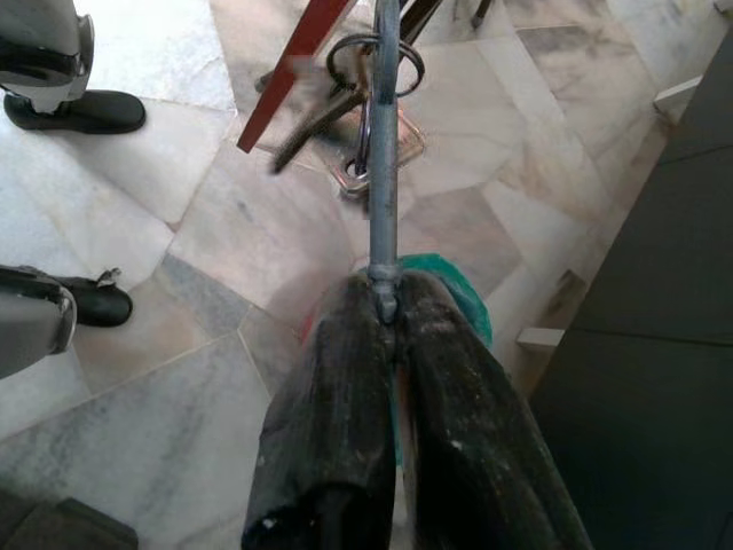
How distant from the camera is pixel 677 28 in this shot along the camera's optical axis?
3.875ft

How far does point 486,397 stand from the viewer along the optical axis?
0.202ft

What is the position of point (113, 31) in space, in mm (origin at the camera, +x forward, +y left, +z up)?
(747, 418, 391)

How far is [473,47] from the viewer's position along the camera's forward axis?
978mm

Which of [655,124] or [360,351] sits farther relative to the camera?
[655,124]

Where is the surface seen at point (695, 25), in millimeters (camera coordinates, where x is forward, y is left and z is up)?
(1205, -855, 642)

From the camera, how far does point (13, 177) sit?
0.688 m

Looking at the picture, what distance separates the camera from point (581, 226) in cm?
103.0

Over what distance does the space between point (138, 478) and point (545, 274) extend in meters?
0.856

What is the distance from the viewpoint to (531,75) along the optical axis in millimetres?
1018

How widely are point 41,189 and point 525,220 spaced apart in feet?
2.898

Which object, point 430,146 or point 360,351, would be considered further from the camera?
point 430,146

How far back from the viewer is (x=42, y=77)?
16.41 inches

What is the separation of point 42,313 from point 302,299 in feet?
1.511

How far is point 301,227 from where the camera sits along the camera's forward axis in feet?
2.740

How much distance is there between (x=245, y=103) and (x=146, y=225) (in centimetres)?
27.3
